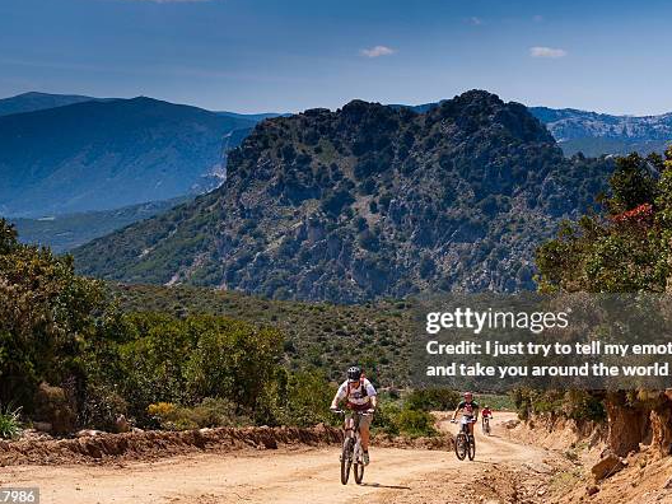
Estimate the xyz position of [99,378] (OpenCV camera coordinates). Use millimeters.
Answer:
(-9827, 5272, 34857)

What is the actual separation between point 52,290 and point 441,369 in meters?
31.6

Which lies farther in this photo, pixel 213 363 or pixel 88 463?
pixel 213 363

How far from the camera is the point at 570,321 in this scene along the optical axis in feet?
79.7

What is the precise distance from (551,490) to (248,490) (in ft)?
28.1

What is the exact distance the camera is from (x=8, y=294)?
2747cm

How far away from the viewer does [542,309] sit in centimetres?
2808

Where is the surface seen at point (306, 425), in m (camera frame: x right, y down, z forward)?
(-1.55, 9.01, 43.36)

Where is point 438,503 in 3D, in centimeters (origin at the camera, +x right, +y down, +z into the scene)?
(201, 493, 1636)

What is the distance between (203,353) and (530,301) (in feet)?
60.9

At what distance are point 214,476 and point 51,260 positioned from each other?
65.8 feet

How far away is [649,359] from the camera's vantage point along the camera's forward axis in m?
17.2

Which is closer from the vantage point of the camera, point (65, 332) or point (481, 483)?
point (481, 483)

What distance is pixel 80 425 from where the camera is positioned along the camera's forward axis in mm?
28817

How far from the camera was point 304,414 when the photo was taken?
151 feet

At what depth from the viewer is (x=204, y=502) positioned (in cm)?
1454

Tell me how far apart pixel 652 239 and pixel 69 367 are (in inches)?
805

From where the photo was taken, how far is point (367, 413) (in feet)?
57.3

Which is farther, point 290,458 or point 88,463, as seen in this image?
point 290,458

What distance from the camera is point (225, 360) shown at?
4130cm

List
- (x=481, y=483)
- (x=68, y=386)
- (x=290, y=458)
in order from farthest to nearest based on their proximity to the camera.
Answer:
(x=68, y=386) → (x=290, y=458) → (x=481, y=483)

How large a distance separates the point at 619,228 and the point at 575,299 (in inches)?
281

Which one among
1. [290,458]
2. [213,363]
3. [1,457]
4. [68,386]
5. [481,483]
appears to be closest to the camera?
[1,457]
